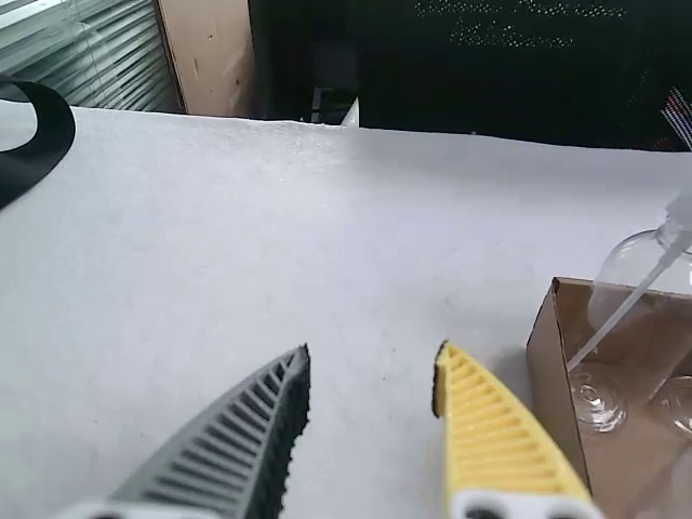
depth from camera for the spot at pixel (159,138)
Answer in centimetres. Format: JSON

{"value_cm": 45}

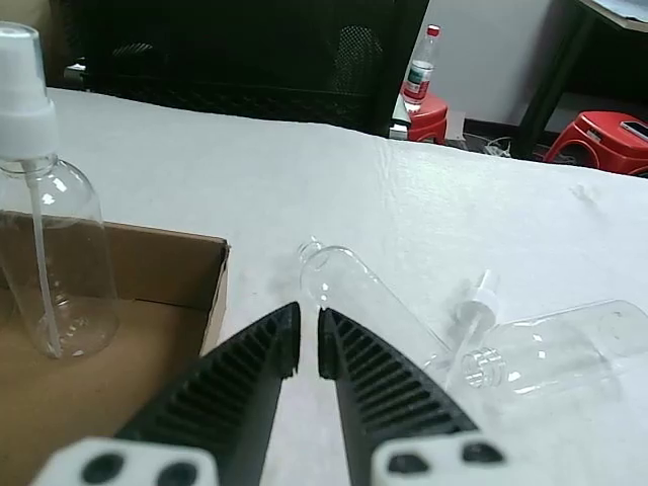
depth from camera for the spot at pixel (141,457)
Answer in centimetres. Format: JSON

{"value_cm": 7}

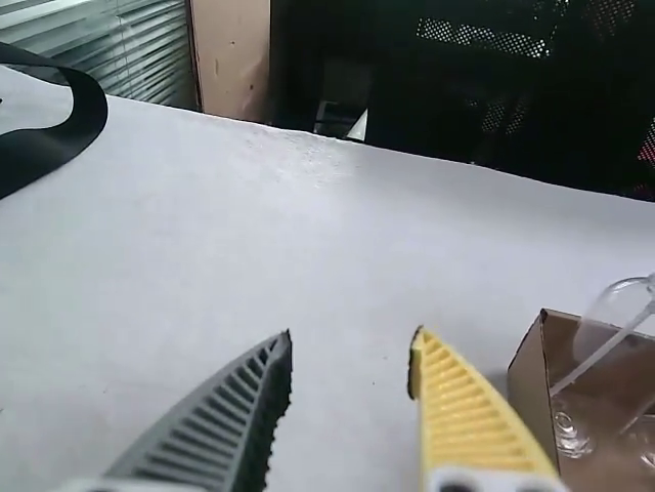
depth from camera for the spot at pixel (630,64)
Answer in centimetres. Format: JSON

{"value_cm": 52}

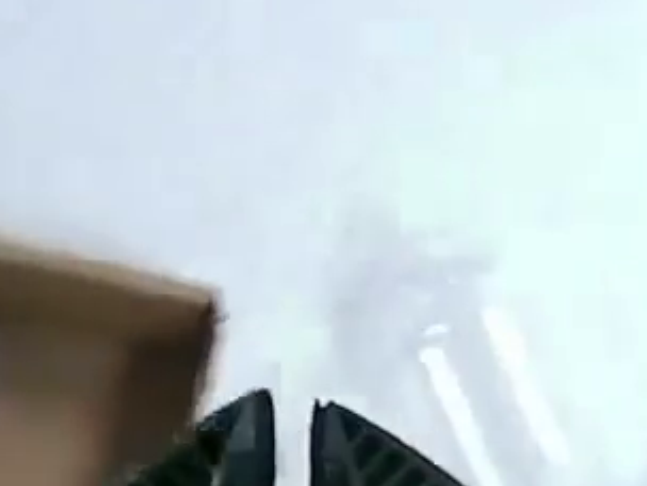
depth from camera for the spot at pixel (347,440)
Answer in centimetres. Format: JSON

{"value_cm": 13}

